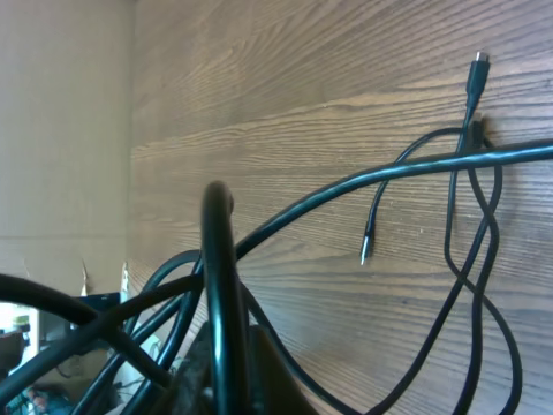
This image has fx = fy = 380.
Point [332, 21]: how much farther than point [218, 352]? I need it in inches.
around 13.8 in
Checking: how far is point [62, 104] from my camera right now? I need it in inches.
around 33.3 in
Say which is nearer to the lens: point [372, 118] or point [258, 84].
point [372, 118]
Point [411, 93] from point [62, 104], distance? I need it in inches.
around 32.1 in
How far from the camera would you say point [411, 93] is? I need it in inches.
around 13.8 in
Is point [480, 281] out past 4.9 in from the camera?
yes
